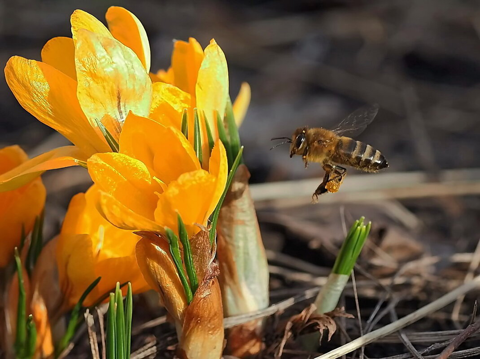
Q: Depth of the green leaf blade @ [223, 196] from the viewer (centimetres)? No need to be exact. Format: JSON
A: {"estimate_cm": 13}
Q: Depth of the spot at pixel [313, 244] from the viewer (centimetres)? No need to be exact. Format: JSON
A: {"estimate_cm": 19}
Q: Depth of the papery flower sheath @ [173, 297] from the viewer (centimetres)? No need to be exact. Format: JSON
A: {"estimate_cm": 13}
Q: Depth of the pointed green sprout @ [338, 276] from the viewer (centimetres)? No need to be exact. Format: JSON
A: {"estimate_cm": 14}
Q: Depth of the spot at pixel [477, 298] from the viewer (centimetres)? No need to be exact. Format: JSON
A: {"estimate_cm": 18}
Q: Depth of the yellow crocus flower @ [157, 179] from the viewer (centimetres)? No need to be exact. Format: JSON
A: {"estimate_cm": 12}
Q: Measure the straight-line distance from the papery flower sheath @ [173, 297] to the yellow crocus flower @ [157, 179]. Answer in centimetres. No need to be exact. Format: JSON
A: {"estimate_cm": 2}
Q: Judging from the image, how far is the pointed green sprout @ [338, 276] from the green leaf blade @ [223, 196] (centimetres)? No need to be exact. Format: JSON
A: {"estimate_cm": 3}
